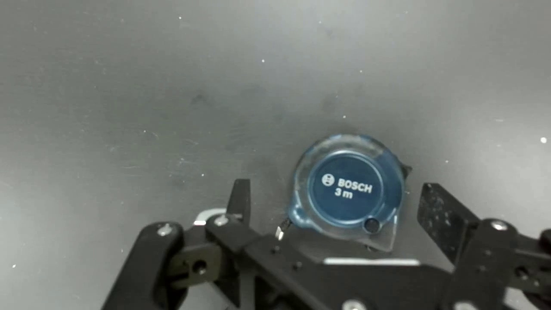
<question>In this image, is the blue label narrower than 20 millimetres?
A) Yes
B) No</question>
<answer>B</answer>
